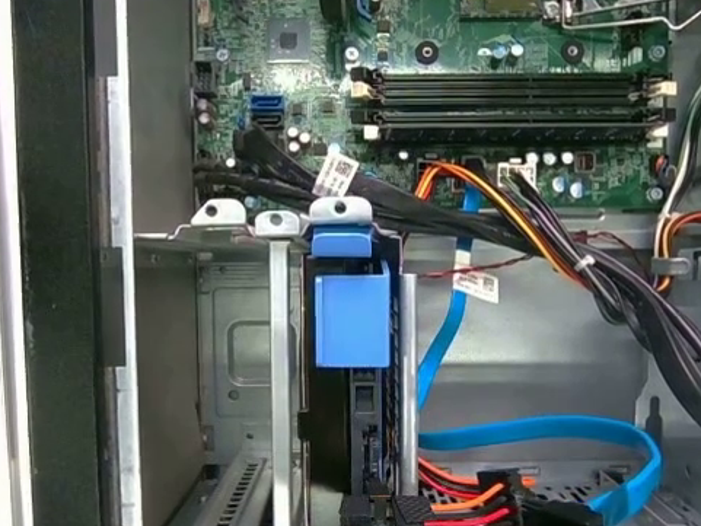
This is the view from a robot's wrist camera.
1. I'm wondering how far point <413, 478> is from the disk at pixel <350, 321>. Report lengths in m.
about 0.054 m
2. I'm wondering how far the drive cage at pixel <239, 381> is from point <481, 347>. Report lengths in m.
about 0.136 m
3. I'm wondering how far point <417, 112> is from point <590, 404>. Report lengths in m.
about 0.187 m
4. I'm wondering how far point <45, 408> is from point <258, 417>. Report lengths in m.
about 0.179 m
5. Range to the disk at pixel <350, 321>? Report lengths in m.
about 0.163 m
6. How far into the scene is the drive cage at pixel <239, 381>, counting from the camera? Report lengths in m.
about 0.316 m
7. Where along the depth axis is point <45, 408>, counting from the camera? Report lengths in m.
about 0.146 m
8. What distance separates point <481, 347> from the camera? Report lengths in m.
about 0.323 m
